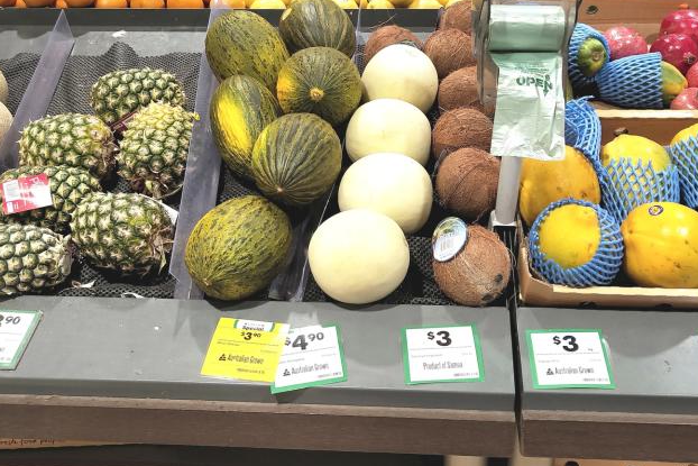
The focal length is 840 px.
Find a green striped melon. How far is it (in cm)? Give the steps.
Location: (238, 247)
Edge pixels: (198, 284), (281, 209)
Size in pixels = sqrt((281 - 198)**2 + (284 - 209)**2) = 112 px
True size ~ 14.4 cm
Distance = focal length * true size / size in pixels = 840 * 14.4 / 112 = 108.0 cm
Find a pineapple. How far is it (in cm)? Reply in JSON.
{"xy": [12, 259], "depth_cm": 111.5}
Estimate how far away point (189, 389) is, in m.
1.014
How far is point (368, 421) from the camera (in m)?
1.013
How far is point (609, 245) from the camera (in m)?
1.038
